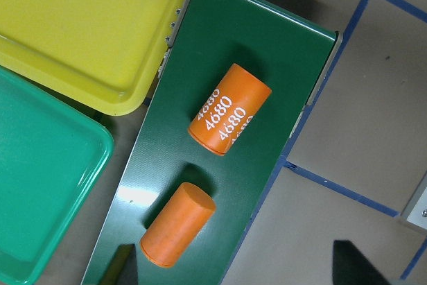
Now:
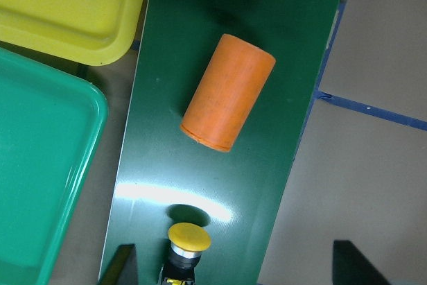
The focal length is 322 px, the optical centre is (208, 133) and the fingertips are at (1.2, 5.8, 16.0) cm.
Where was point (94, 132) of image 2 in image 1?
[100, 164]
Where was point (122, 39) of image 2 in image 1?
[135, 98]
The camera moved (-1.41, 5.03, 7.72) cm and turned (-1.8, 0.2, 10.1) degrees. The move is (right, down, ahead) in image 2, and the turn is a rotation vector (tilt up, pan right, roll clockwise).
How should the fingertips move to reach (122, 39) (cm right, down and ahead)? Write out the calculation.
In image 1: (135, 98)
Lens distortion: small
Without the rotation = (135, 98) rotated by (1.8, -0.2, -10.1) degrees = (128, 101)
Shift in y = 101 - 39 = 62 px
Pixels from centre = 101 - 133 = -32 px
Depth = (focal length * move down - pixels from centre * move ahead) / shift = (322 * 5.03 - (-32) * 7.72) / 62 = (1619.66 - (-247.04)) / 62 = 1866.7 / 62 = 30.1 cm
Right of the camera = (x - centre x) * depth / focal length = (122 - 208) * 30.1 / 322 = -8.0 cm
Down from the camera = (y - centre y) * depth / focal length = (39 - 133) * 30.1 / 322 = -8.8 cm
From the fingertips = (right, down, depth) - fingertips = (-8.0, -8.8, 30.1) - (1.2, 5.8, 16.0) = (-9.2, -14.6, 14.1) cm
Would the fingertips close on that exact spot? no
